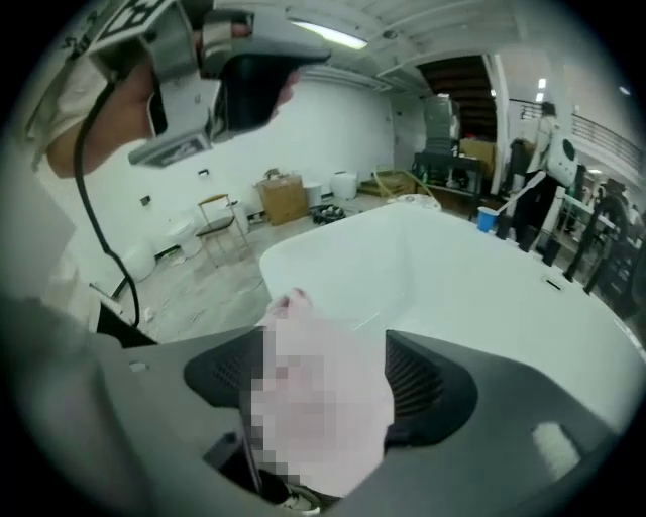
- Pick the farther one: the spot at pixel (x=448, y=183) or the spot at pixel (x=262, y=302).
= spot at pixel (x=448, y=183)
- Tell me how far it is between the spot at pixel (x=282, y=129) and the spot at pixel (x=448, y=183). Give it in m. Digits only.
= 2.91
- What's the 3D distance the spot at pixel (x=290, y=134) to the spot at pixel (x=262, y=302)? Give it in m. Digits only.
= 2.84
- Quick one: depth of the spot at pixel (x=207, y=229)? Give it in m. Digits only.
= 1.28
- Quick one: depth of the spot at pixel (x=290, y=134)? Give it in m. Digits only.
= 2.30
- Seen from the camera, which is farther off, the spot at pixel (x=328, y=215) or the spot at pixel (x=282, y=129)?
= spot at pixel (x=282, y=129)
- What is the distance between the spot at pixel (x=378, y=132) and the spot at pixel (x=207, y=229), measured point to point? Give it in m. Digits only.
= 4.10
